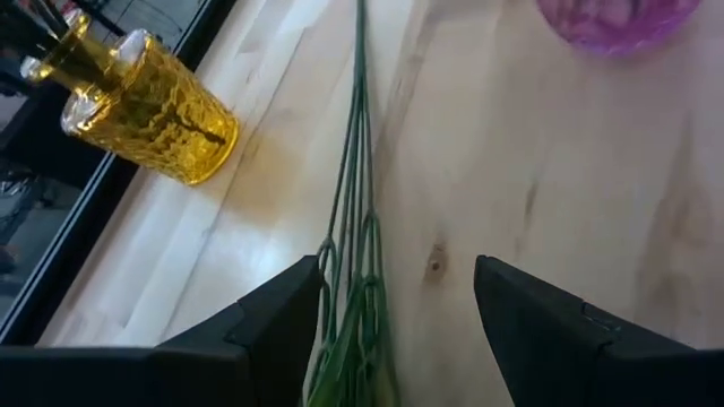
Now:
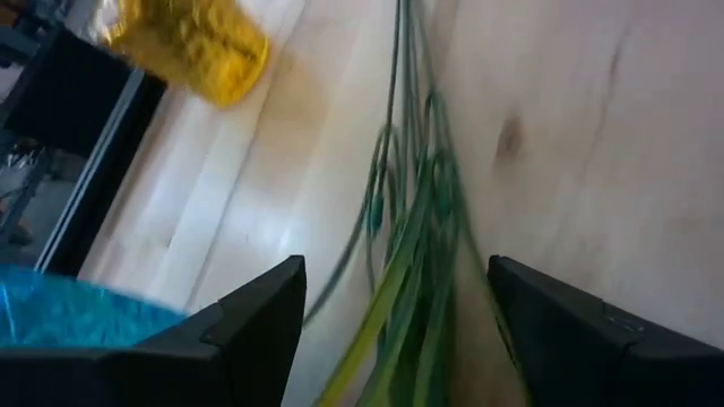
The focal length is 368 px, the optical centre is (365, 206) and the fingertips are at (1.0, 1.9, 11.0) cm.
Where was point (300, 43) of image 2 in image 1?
[265, 134]
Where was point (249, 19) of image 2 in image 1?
[219, 114]
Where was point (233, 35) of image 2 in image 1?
[202, 127]
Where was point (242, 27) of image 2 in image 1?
[211, 120]
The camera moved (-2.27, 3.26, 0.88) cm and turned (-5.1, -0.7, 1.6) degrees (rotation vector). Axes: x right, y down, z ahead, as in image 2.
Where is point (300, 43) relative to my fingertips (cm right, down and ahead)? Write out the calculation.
In image 1: (265, 134)
Lens distortion: small
Corrected for the turn = (265, 134) rotated by (5.1, 0.7, -1.6) degrees = (265, 102)
Parallax in y = 102 - 43 = 59 px
Pixels from centre = 102 - 206 = -104 px
Depth = (focal length · move down - pixels from centre · move ahead) / parallax = (368 · 3.26 - (-104) · 0.88) / 59 = (1199.68 - (-91.52)) / 59 = 1291.2 / 59 = 21.9 cm
Right of the camera = (x - centre x) · depth / focal length = (300 - 365) · 21.9 / 368 = -3.9 cm
Down from the camera = (y - centre y) · depth / focal length = (43 - 206) · 21.9 / 368 = -9.7 cm
From the fingertips = (right, down, depth) - fingertips = (-3.9, -9.7, 21.9) - (1.0, 1.9, 11.0) = (-4.9, -11.6, 10.9) cm
Between the fingers? no
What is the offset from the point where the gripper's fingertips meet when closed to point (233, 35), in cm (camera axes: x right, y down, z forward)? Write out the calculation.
In image 1: (202, 127)
Lens distortion: small
Corrected for the turn = (202, 127) rotated by (5.1, 0.7, -1.6) degrees = (201, 97)
Parallax in y = 97 - 35 = 62 px
Pixels from centre = 97 - 206 = -109 px
Depth = (focal length · move down - pixels from centre · move ahead) / parallax = (368 · 3.26 - (-109) · 0.88) / 62 = (1199.68 - (-95.92)) / 62 = 1295.6 / 62 = 20.9 cm
Right of the camera ≈ -7.6 cm
Down from the camera ≈ -9.9 cm
From the fingertips = (right, down, depth) - fingertips = (-7.6, -9.9, 20.9) - (1.0, 1.9, 11.0) = (-8.6, -11.8, 9.9) cm
Between the fingers? no
